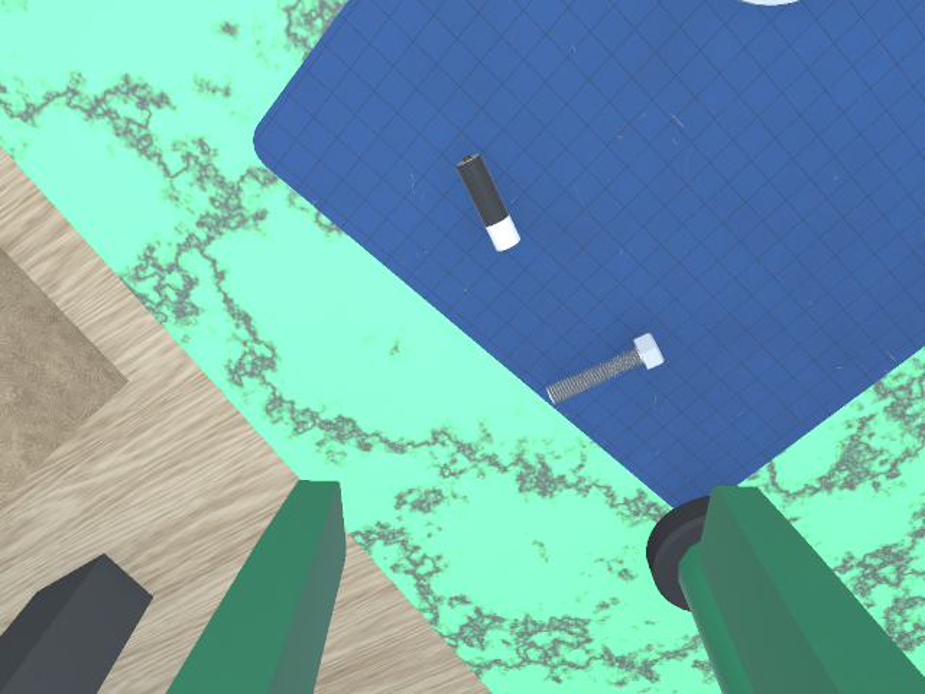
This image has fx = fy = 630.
Query: What left-right shift would put the TCP in line with the bolt? Measure in cm.
Result: right: 7.1
Query: Please tell me how far I should go up or down in the end effector's frame to center on point (129, 130). Measure in cm.
Result: up: 3.8
Query: How far ahead along the tool axis is the bolt from the TCP? Measure in cm.
Result: 23.6
Query: Is the target, point (539, 10), left or right of where the fingers are?
Result: right
